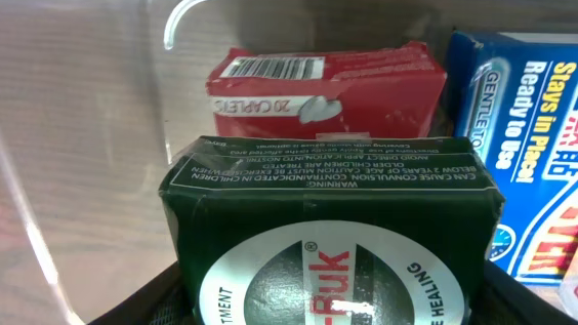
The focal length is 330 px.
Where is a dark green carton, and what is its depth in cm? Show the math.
Pixel: (332, 232)
Opposite edges: (171, 230), (493, 230)
Apparent span = 493 - 171 = 322 px
Physical span: about 5.9 cm
Distance = focal length * physical span / apparent span = 330 * 5.9 / 322 = 6.0 cm
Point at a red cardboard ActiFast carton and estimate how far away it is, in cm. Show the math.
Pixel: (300, 95)
Opposite edges: (208, 92), (441, 89)
Apparent span = sqrt((441 - 208)^2 + (92 - 89)^2) = 233 px
Physical span: about 6.5 cm
Distance = focal length * physical span / apparent span = 330 * 6.5 / 233 = 9.2 cm
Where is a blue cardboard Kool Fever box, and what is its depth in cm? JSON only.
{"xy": [550, 87], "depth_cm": 9.4}
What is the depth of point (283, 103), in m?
0.091
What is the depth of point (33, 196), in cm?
16.9
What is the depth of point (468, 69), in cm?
9.5
